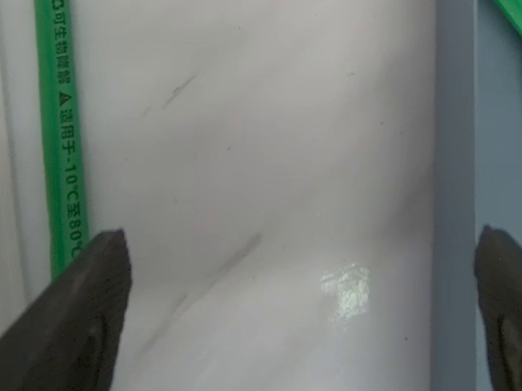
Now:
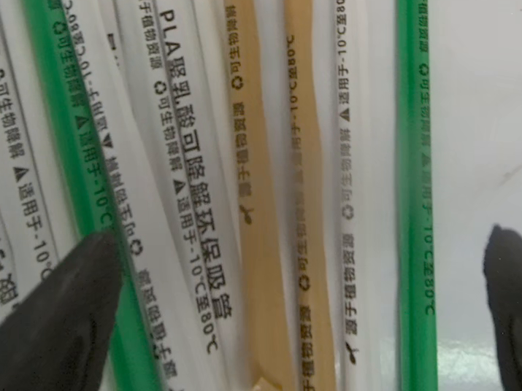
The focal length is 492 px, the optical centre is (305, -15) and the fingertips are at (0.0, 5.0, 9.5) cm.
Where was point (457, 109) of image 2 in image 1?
[114, 35]
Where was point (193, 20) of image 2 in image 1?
out of view
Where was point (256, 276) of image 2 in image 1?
out of view
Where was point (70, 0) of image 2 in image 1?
out of view
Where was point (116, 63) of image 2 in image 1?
out of view
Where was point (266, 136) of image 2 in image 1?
out of view
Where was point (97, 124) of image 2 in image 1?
out of view
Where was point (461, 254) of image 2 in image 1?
[128, 184]
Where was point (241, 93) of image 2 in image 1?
out of view
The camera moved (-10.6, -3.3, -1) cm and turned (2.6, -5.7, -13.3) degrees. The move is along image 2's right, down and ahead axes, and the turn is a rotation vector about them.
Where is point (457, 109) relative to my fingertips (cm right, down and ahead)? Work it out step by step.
In image 1: (114, 35)
Lens distortion: small
With the camera's turn undone = (114, 35) rotated by (-2.6, 5.7, 13.3) degrees = (159, 17)
Shift in x = 159 - 457 = -298 px
Pixels from centre = 159 - 305 = -146 px
Depth = (focal length * move right - pixels from centre * move ahead) / shift = (492 * (-10.6) - (-146) * (-1)) / (-298) = (-5215.2 - 146) / (-298) = -5361.2 / (-298) = 18.0 cm
Right of the camera ~ 5.6 cm
Down from the camera ~ 4.3 cm
Offset = (right, down, depth) - fingertips = (5.6, 4.3, 18.0) - (0.0, 5.0, 9.5) = (5.6, -0.7, 8.5) cm
Between the fingers? no
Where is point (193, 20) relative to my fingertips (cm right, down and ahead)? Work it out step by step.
In image 1: out of view, so can't triangulate
Depth by eye ~ 17.0 cm
Right of the camera = (x - centre x) * depth / focal length = (193 - 305) * 17.0 / 492 = -3.9 cm
Down from the camera = (y - centre y) * depth / focal length = (20 - (-15)) * 17.0 / 492 = 1.2 cm
Offset = (right, down, depth) - fingertips = (-3.9, 1.2, 17.0) - (0.0, 5.0, 9.5) = (-3.9, -3.8, 7.5) cm
Between the fingers? no
